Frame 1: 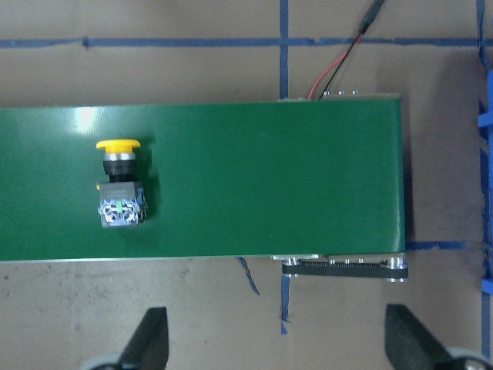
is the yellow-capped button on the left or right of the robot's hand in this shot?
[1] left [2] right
[1]
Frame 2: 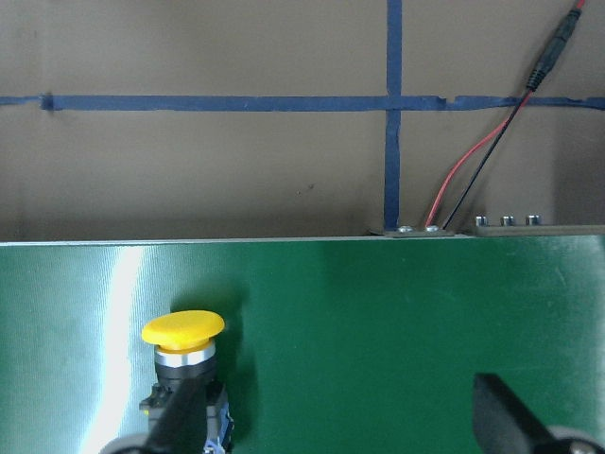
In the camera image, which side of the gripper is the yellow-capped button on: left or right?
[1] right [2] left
[2]
